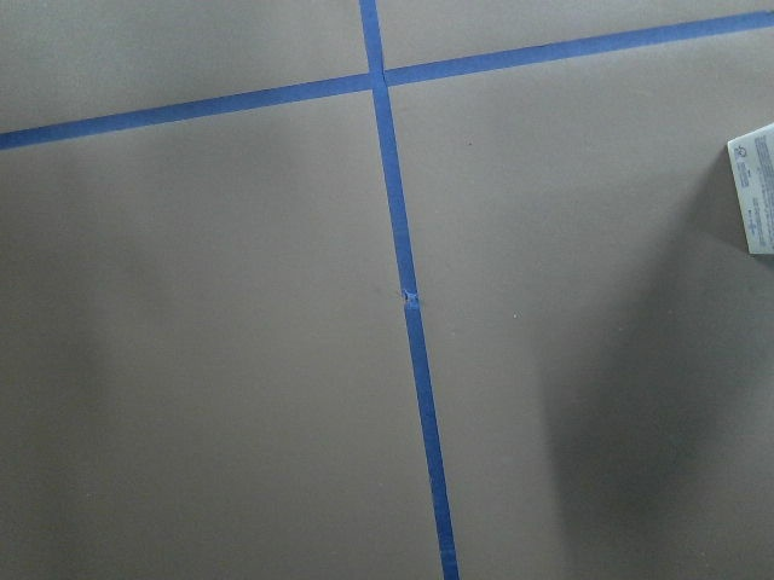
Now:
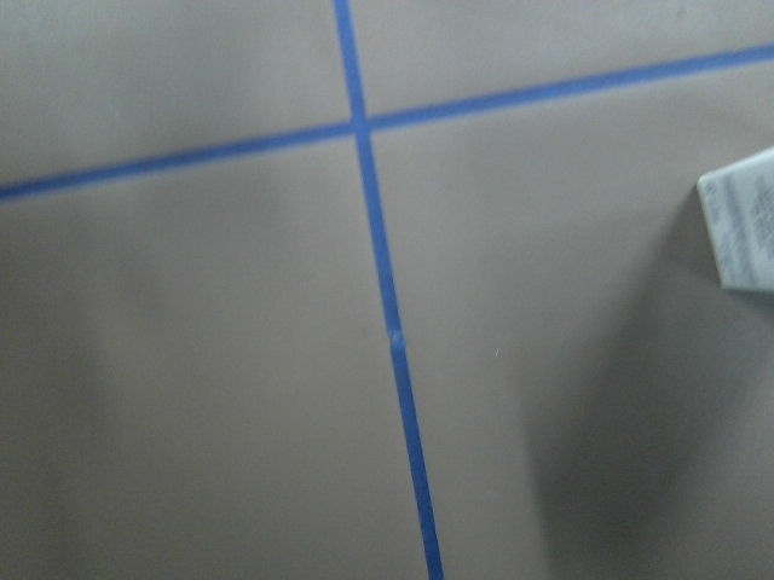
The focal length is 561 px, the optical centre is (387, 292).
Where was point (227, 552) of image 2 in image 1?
[240, 407]
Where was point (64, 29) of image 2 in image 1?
out of view
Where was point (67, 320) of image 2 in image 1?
[77, 141]
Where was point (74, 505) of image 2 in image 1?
[76, 345]
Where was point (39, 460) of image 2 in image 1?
[39, 294]
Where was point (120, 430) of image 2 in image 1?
[130, 268]
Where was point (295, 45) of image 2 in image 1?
out of view
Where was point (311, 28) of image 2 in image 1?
out of view
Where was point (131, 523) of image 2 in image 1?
[137, 369]
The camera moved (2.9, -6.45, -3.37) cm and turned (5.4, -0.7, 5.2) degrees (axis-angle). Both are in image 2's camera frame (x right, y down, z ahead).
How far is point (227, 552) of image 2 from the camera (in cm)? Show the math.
Match in image 1: (240, 407)
Lens distortion: small
Corrected for the turn = (240, 407) rotated by (-5.4, 0.7, -5.2) degrees = (257, 476)
Shift in y = 476 - 552 = -76 px
Pixels from centre = 476 - 292 = 184 px
Depth = (focal length · move down - pixels from centre · move ahead) / shift = (561 · (-6.45) - 184 · (-3.37)) / (-76) = (-3618.45 - (-620.08)) / (-76) = -2998.37 / (-76) = 39.5 cm
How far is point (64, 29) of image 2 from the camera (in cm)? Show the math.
Match in image 1: out of view, so can't triangulate
Estimated depth ≈ 39.9 cm
